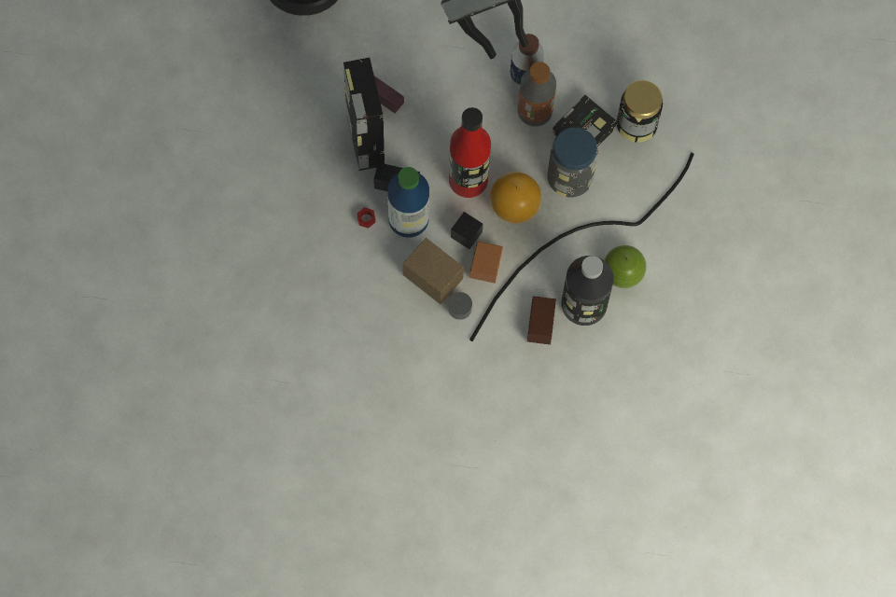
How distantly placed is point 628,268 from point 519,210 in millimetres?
184

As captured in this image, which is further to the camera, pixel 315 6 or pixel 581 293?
pixel 315 6

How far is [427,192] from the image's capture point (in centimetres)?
331.1

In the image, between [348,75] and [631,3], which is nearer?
[348,75]

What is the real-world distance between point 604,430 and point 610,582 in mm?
226

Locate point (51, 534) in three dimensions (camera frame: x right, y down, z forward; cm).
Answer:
(-56.9, 33.8, 325.3)

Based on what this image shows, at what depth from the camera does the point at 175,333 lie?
3.36 m

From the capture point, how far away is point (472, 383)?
333.8cm

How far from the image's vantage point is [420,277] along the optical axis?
334.0 centimetres

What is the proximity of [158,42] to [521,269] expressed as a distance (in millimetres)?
674

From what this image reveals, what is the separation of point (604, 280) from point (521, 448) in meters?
0.28

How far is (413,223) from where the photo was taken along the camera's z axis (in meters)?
3.36

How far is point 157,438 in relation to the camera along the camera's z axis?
3303 mm

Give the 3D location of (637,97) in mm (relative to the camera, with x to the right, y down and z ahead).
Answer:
(284, -301, 3388)

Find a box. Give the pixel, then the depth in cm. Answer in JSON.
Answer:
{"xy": [433, 270], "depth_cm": 334.1}

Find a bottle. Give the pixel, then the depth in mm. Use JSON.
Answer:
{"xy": [587, 290], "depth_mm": 3255}

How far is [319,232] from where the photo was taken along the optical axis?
3415mm

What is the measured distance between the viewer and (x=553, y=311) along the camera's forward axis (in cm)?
333.9
